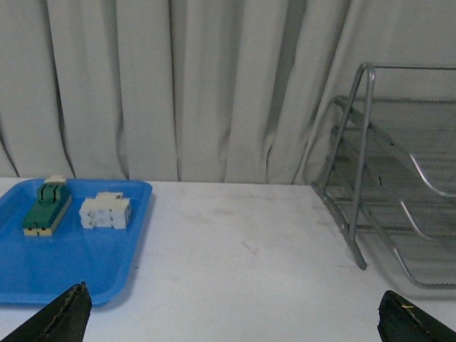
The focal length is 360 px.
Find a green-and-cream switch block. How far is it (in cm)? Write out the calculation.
Location: (47, 208)
Edge pixels: (35, 202), (63, 216)
Size in the image = sqrt((63 - 35)**2 + (216 - 202)**2) = 31 px
Real size ~ 5.5 cm
Depth = focal length * real size / size in the image = 360 * 5.5 / 31 = 63.9 cm
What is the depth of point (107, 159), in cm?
72.5
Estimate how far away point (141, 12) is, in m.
0.571
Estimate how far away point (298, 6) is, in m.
0.571
